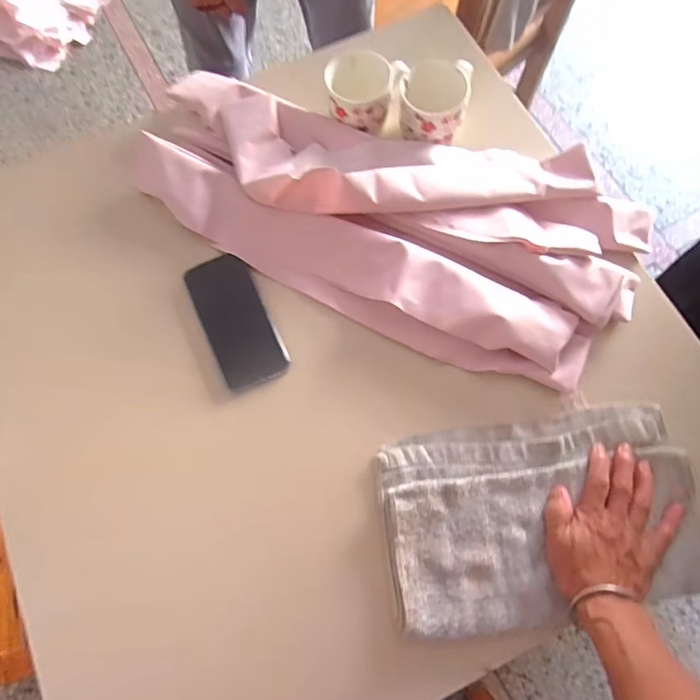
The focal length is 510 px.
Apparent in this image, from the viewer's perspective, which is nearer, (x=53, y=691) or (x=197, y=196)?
(x=53, y=691)

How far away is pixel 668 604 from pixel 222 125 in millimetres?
1281

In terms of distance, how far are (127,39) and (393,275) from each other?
1.500 m

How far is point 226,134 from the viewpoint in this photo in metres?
0.653

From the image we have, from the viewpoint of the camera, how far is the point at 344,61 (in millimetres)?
647

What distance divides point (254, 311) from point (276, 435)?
150mm

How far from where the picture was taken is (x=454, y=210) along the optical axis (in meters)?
0.619

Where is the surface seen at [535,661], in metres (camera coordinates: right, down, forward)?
(0.390, 0.654, 1.078)

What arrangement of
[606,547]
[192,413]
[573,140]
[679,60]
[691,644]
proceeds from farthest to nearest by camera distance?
[679,60] > [573,140] > [691,644] > [192,413] > [606,547]

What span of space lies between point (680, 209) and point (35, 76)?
6.132 feet

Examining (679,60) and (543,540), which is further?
(679,60)

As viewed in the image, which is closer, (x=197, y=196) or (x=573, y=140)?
(x=197, y=196)

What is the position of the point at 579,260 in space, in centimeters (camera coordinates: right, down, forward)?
(25.9, -10.1, 58.0)

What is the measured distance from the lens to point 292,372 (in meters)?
0.596

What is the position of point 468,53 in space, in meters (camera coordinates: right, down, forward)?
(0.163, -0.407, 0.703)

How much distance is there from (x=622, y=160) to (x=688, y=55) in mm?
549

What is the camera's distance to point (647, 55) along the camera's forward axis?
5.291 feet

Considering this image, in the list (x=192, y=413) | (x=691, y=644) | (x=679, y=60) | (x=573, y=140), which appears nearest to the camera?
(x=192, y=413)

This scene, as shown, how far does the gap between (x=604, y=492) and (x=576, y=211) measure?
340 millimetres

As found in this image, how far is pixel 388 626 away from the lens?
52.4 centimetres

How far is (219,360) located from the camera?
23.58 inches

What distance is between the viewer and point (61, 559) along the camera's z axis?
0.543 metres

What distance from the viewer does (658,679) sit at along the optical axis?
0.368 m
